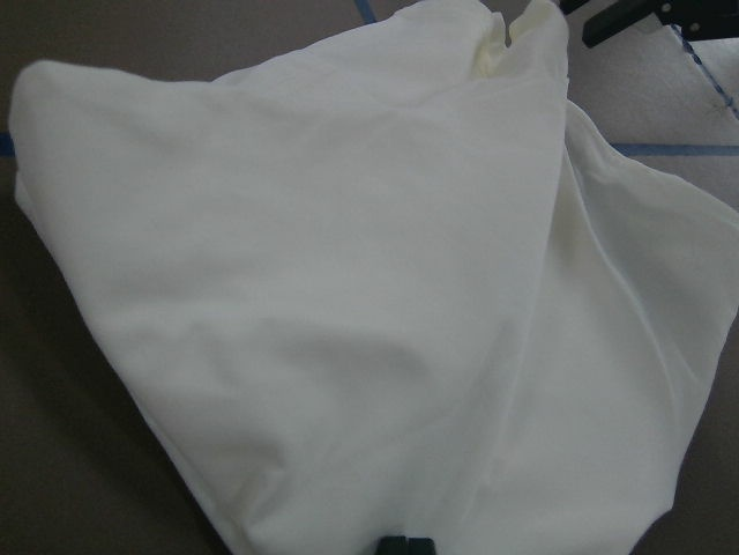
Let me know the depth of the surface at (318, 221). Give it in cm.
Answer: The camera is 21.0 cm from the surface at (318, 221).
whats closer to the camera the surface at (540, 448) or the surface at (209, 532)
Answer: That would be the surface at (209, 532).
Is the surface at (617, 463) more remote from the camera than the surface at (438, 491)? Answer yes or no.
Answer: yes
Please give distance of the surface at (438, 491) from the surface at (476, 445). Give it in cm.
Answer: It comes to 2.3 cm.
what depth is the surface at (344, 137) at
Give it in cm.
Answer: It's roughly 23.5 cm from the lens.
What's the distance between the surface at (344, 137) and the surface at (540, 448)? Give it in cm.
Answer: Looks like 15.6 cm.
